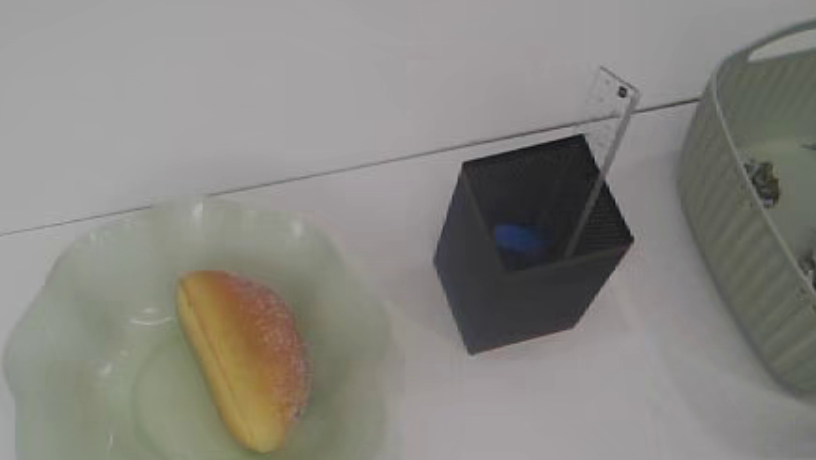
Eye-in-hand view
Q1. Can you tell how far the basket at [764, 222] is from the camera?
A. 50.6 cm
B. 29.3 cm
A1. A

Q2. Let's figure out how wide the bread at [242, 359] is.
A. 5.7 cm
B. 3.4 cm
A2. A

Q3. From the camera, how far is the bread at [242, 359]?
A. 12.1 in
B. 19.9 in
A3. B

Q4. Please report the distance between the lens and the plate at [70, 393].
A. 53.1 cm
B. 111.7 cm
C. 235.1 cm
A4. A

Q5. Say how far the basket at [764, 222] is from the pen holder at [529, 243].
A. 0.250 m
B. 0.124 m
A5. B

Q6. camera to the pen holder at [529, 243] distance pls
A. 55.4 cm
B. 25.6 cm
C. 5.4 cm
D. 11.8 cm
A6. A

